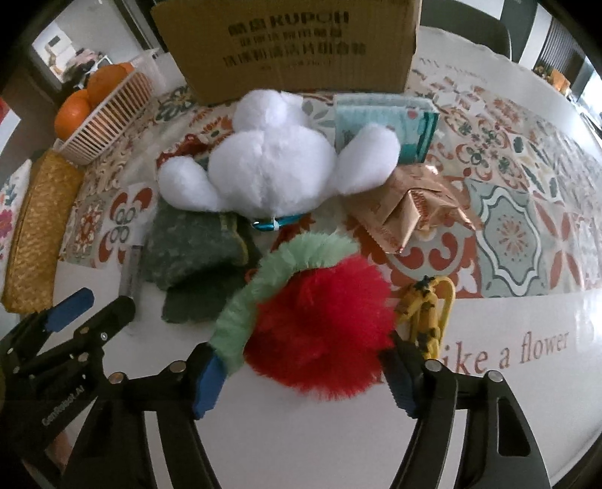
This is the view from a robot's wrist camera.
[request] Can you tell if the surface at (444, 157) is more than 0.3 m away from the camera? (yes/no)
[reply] no
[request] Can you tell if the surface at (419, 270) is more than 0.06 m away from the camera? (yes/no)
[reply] yes
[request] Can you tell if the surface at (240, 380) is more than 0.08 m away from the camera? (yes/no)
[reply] yes
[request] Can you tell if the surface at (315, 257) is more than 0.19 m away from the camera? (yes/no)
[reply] no
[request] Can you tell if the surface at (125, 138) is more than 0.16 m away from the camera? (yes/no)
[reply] yes
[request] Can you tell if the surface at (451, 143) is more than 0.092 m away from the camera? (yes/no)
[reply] yes
